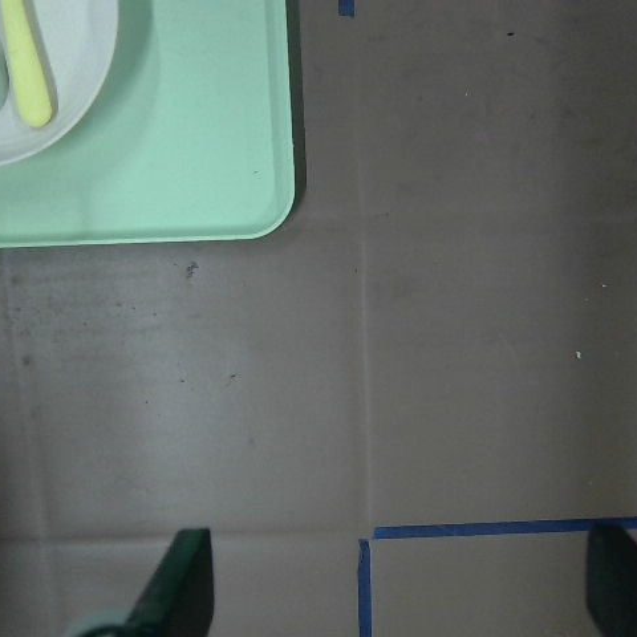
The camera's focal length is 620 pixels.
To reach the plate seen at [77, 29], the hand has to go left.
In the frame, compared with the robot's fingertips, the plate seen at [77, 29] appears higher.
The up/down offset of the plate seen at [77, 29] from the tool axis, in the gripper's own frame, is 222 mm up.
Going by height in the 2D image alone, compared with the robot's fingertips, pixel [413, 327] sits higher.
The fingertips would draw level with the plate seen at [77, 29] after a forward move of 266 mm.
